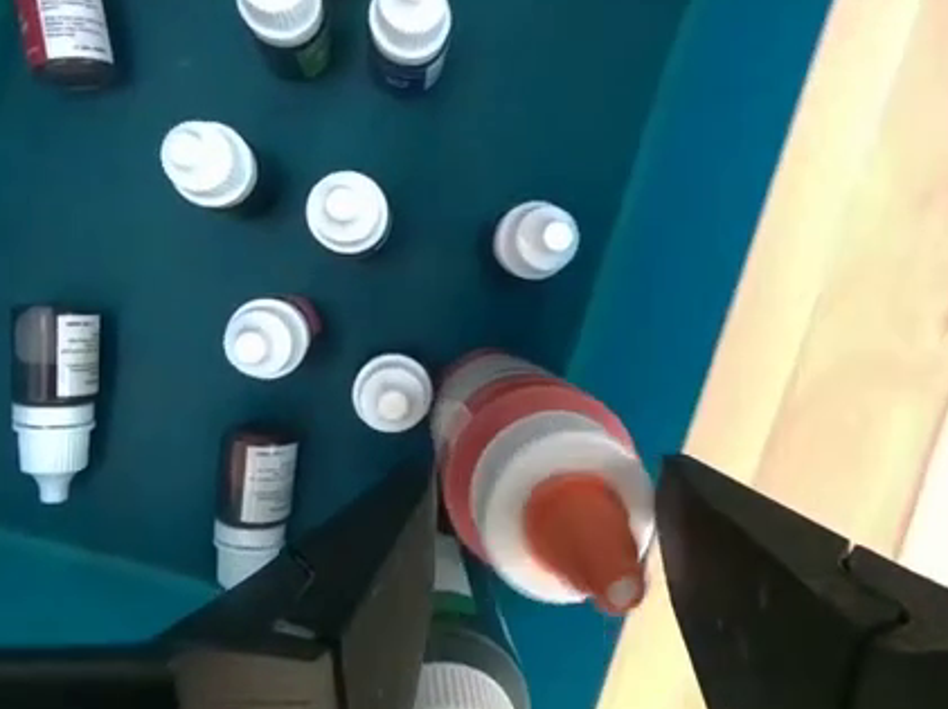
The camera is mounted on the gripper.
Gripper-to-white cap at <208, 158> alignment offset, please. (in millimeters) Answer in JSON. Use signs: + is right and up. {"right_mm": -68, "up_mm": 44}
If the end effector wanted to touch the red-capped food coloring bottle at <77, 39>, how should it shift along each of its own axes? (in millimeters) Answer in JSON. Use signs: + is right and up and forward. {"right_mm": -104, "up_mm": 69, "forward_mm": 85}
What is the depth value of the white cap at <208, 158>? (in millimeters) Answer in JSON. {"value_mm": 150}
